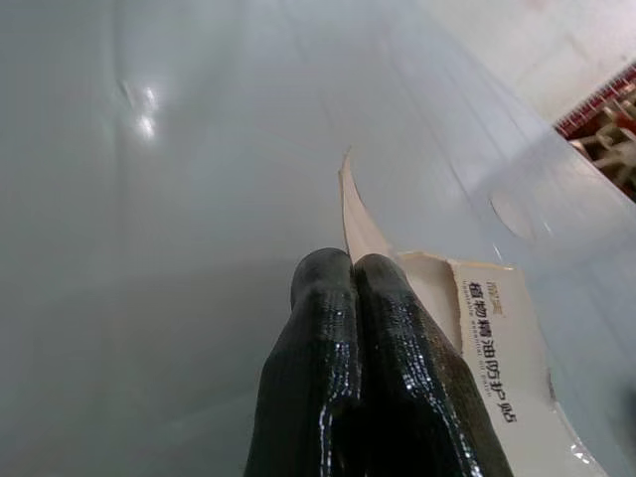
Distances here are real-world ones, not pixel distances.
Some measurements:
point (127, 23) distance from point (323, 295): 169 millimeters
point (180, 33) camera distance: 192 millimeters
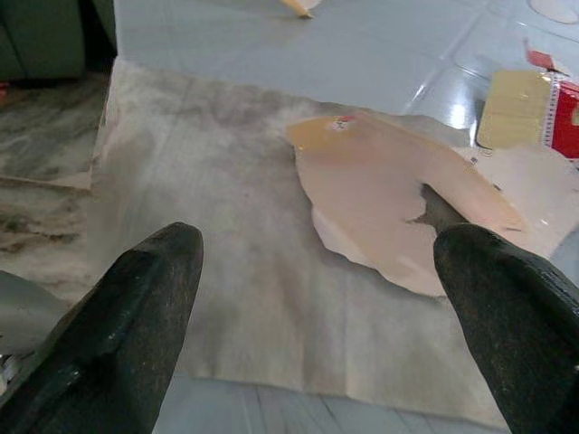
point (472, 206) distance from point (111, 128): 169 millimeters
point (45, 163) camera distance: 1027 millimeters
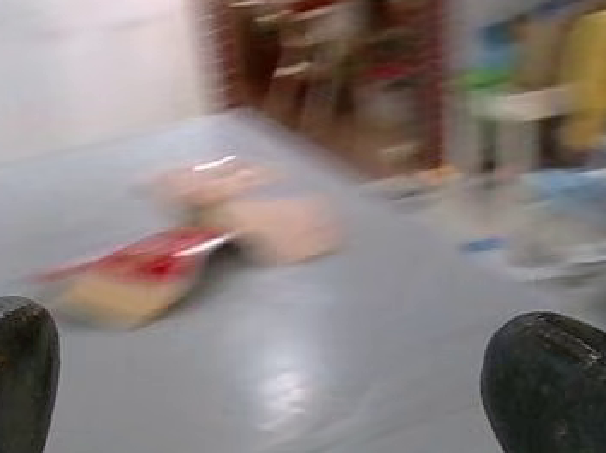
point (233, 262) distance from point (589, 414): 441 millimeters
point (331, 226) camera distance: 564 millimeters
